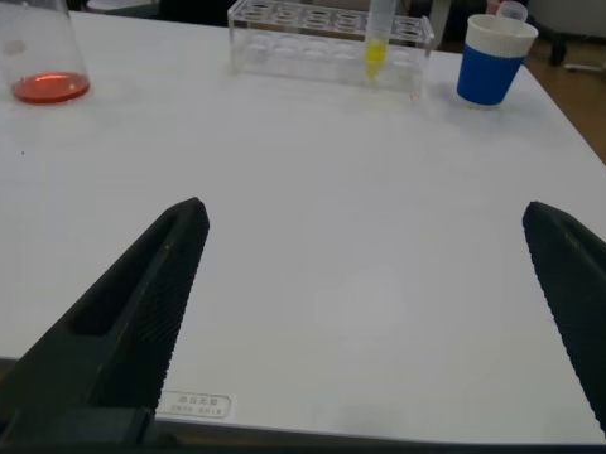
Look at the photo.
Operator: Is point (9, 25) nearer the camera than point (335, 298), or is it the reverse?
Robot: point (335, 298)
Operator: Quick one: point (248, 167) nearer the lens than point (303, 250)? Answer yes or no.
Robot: no
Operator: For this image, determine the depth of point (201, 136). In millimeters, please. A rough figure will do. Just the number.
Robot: 412
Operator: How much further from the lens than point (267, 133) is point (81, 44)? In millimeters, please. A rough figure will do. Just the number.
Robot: 140
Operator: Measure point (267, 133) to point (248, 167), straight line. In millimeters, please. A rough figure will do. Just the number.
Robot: 63
